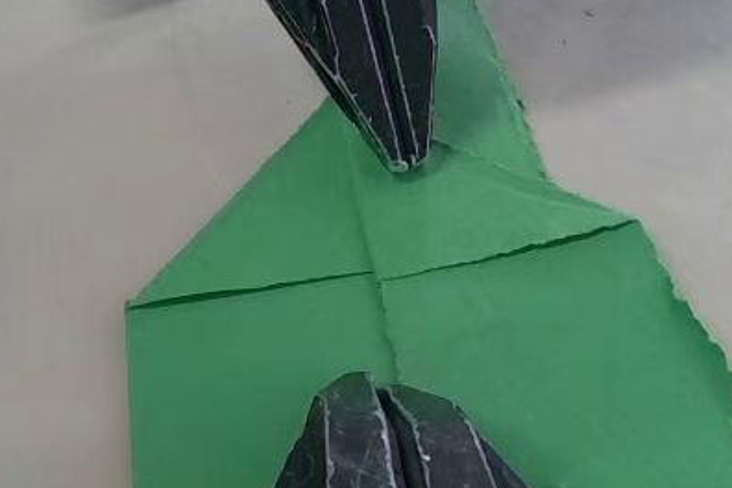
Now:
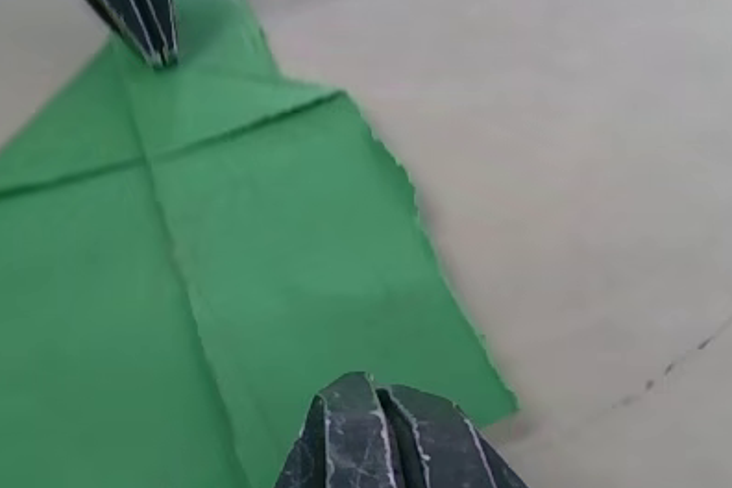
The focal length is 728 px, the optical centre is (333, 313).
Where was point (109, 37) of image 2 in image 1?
[331, 102]
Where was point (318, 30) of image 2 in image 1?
[597, 126]
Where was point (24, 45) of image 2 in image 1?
[232, 101]
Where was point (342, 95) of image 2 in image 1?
[633, 224]
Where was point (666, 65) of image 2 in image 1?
out of view
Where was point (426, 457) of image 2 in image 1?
on the gripper
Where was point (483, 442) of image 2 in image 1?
on the gripper
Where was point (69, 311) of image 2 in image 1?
hidden
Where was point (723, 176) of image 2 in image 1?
out of view
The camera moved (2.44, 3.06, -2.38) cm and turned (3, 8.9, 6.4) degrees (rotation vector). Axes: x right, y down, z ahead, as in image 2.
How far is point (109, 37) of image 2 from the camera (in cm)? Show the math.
Same point in image 1: (331, 102)
Lens distortion: small
Corrected for the turn = (331, 102) rotated by (-3, -8.9, -6.4) degrees = (196, 148)
Disparity in y = 148 - 37 = 111 px
Pixels from centre = 148 - 313 = -165 px
Depth = (focal length × move down - pixels from centre × move ahead) / disparity = (728 × 3.06 - (-165) × (-2.38)) / 111 = (2227.68 - 392.7) / 111 = 1834.98 / 111 = 16.5 cm
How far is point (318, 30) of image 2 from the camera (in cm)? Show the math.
Same point in image 1: (597, 126)
Lens distortion: small
Corrected for the turn = (597, 126) rotated by (-3, -8.9, -6.4) degrees = (454, 152)
Disparity in x = 454 - 318 = 136 px
Pixels from centre = 454 - 333 = 121 px
Depth = (focal length × move right - pixels from centre × move ahead) / disparity = (728 × 2.44 - 121 × (-2.38)) / 136 = (1776.32 - (-287.98)) / 136 = 2064.3 / 136 = 15.2 cm
